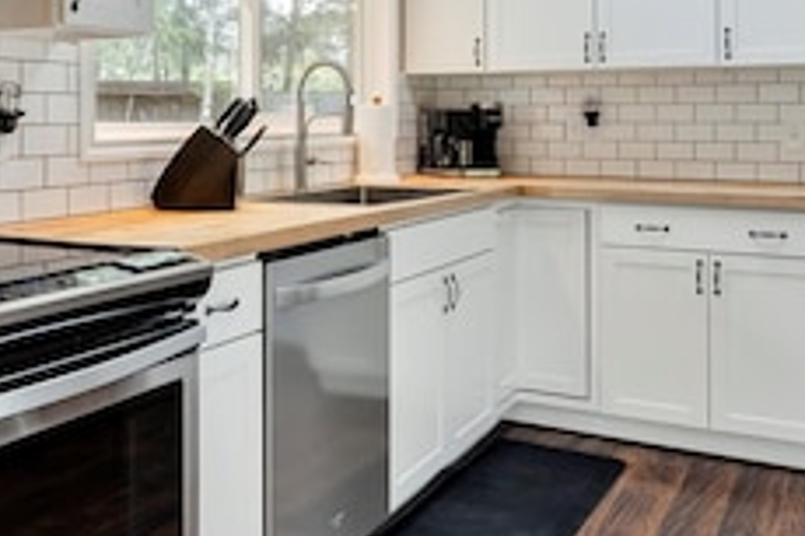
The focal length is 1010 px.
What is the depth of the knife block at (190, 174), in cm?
272.1
